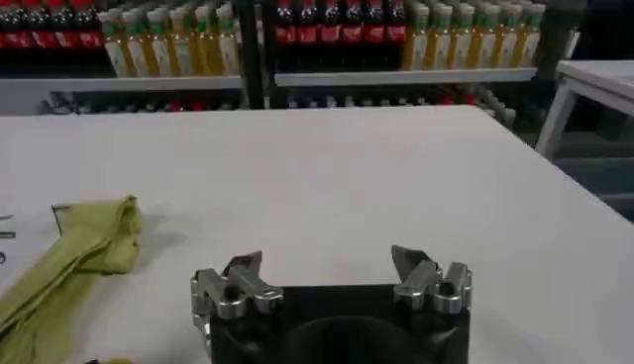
[request] Give the 3D distance separating the spot at (361, 277) and the spot at (443, 124). Give it in inches.
[reply] I get 15.7 inches.
[request] Can you estimate how far the spot at (532, 52) is from the spot at (239, 59) in inches?
[reply] They're about 38.8 inches apart.
[request] Depth estimate for the spot at (39, 46), please. Give it in inches.
[reply] It's about 40.9 inches away.
[request] Checking: how far is the spot at (130, 300) from my camera right now in inches?
[reply] Roughly 10.8 inches.
[request] Report the depth value at the spot at (239, 59). Give it in inches.
[reply] About 42.3 inches.
